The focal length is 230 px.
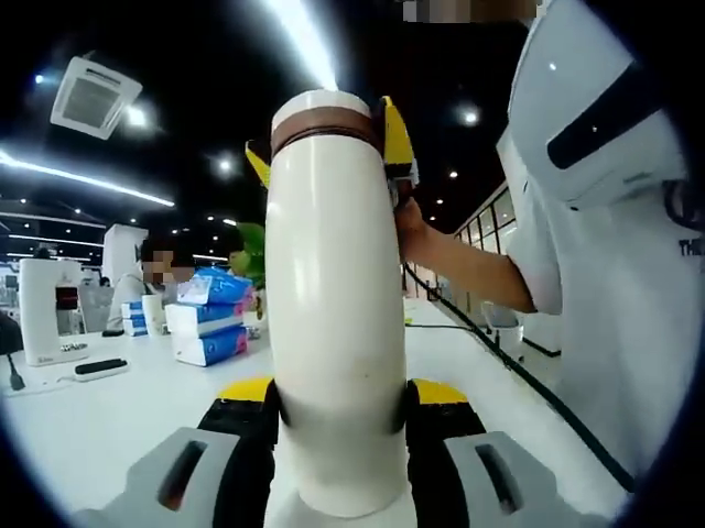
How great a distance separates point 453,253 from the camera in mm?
283

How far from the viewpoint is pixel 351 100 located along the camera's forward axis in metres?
0.09

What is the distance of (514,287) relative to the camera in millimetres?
267
